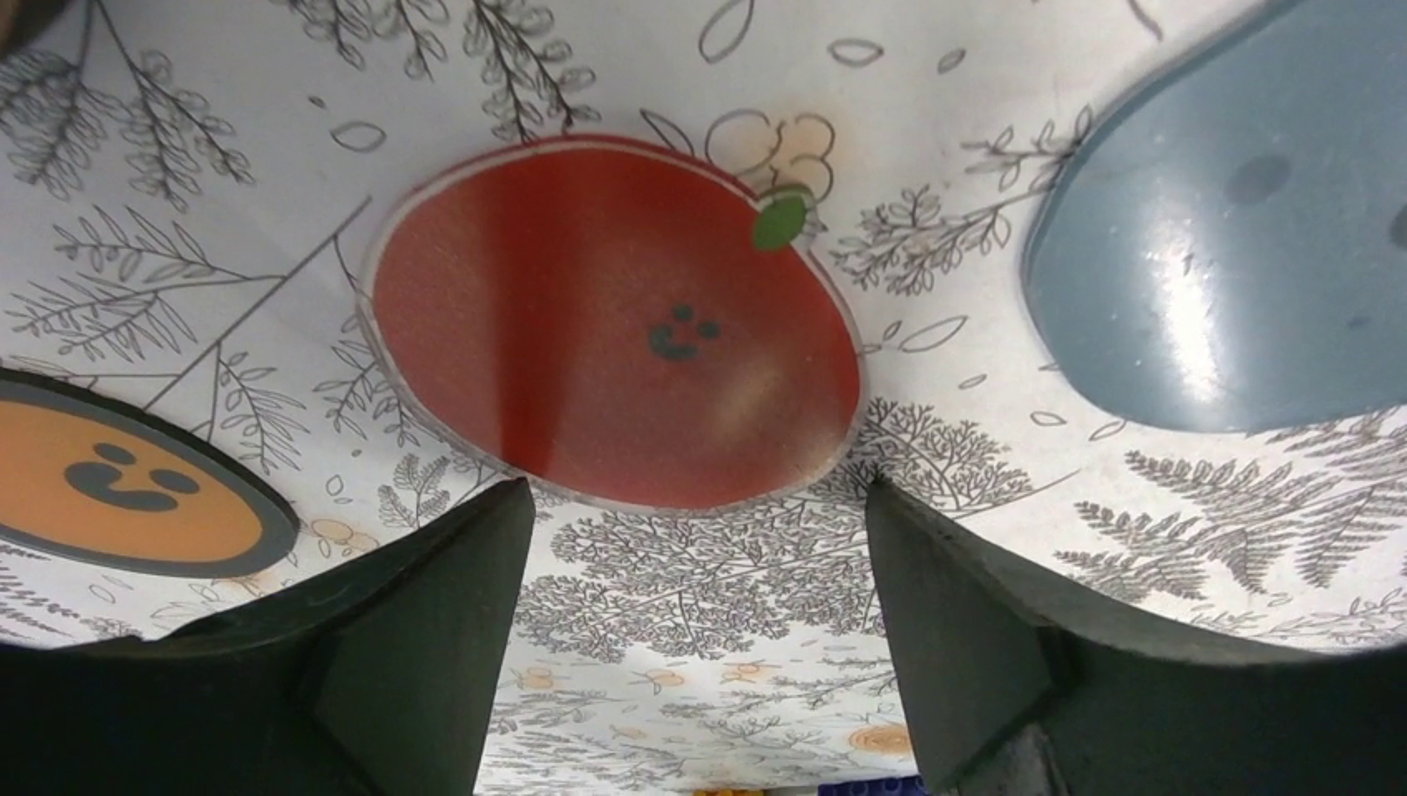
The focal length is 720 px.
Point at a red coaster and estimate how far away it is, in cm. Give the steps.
Location: (623, 347)
Edge pixels: (389, 232), (857, 410)
Apparent span = √((857 − 389)² + (410 − 232)²) = 501 px
True span ≈ 8.2 cm
Distance from the camera = focal length × true span / apparent span = 720 × 8.2 / 501 = 11.8 cm
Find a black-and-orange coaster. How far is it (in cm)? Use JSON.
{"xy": [125, 498], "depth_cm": 16.4}
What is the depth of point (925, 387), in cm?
12.4
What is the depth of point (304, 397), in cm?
13.5
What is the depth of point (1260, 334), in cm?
10.8
